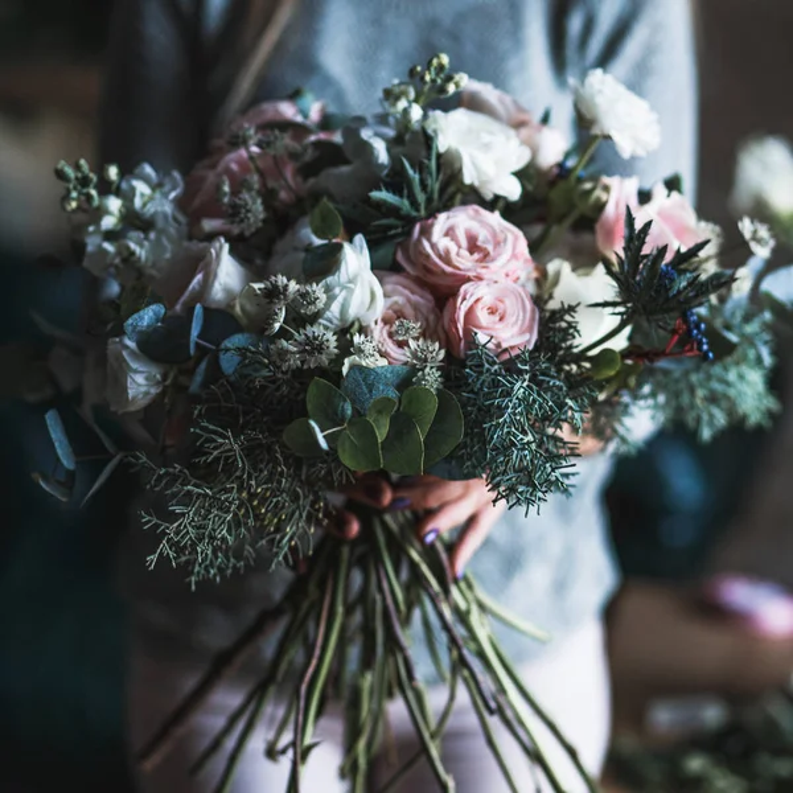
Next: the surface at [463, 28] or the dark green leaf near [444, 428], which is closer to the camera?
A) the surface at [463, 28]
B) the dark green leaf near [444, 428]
B
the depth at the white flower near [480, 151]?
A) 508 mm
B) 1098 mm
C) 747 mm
C
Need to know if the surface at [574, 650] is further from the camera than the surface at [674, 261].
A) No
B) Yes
B
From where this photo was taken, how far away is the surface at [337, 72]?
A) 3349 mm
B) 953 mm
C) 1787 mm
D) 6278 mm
B
